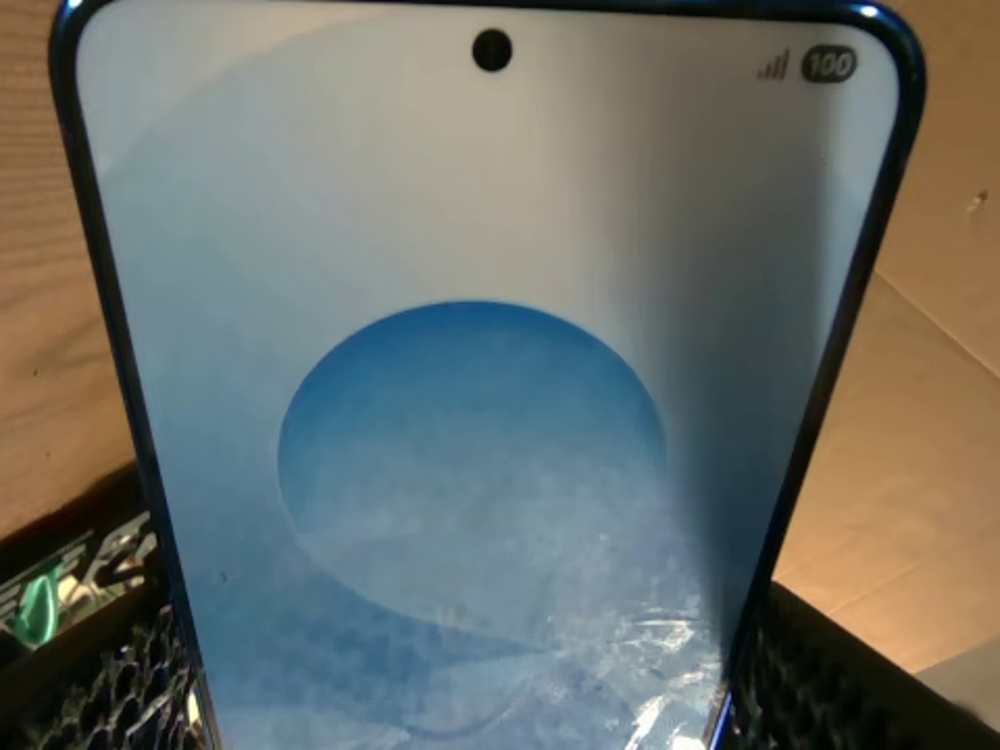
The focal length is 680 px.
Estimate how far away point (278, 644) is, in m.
0.086
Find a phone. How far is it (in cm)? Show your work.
Position in the image: (482, 226)
Opposite edges: (121, 375), (834, 375)
Size in pixels = 834 − 121 = 713 px
Actual size ≈ 7.6 cm
Depth = focal length × actual size ÷ size in pixels = 680 × 7.6 ÷ 713 = 7.2 cm
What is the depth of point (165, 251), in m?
0.066
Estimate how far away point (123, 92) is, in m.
0.060
